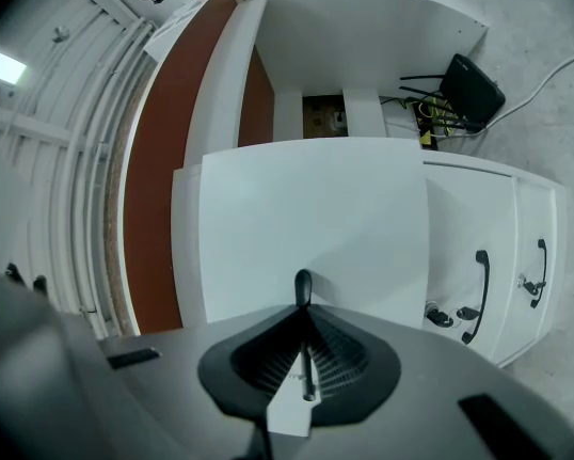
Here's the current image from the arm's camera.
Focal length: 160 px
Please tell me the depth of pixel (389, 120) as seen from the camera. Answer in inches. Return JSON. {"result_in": 21.2}
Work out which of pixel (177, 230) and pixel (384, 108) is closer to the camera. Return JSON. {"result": "pixel (177, 230)"}
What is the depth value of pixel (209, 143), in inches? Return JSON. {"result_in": 7.2}
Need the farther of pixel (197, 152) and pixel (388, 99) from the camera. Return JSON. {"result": "pixel (388, 99)"}
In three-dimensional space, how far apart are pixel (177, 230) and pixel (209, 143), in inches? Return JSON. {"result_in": 4.4}
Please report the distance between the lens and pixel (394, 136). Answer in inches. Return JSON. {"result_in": 21.4}
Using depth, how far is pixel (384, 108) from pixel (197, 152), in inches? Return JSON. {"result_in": 30.9}
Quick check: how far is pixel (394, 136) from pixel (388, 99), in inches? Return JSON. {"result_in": 7.0}
